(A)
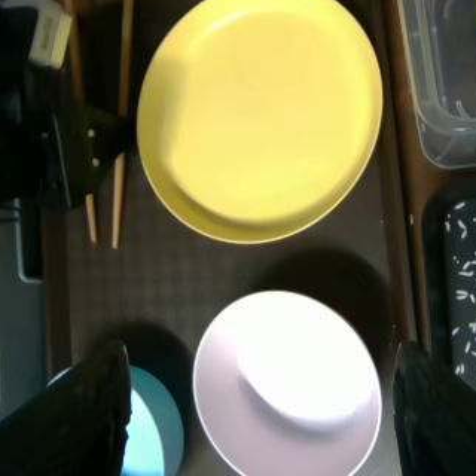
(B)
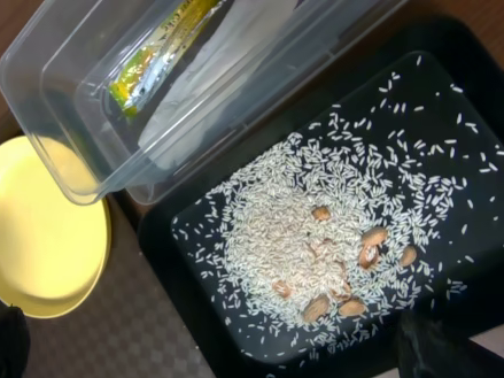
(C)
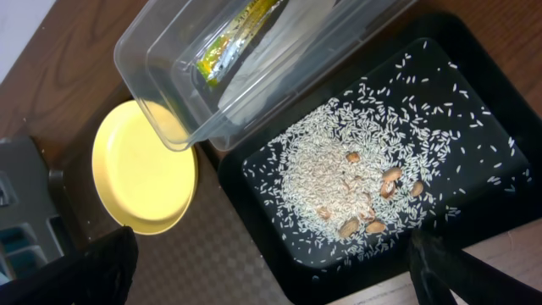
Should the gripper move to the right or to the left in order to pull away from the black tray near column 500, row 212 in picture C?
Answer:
left
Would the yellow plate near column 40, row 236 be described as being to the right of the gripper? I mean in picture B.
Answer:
nope
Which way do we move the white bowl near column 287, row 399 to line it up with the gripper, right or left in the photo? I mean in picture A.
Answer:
left
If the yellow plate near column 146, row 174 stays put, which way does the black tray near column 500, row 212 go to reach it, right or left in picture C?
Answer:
left
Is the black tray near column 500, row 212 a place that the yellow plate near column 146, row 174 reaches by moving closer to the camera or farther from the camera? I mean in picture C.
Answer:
closer
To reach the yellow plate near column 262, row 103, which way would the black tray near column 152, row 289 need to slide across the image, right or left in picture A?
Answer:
right
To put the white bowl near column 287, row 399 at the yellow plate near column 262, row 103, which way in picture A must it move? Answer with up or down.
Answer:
up
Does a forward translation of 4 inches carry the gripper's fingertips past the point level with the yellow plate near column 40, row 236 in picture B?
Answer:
nope
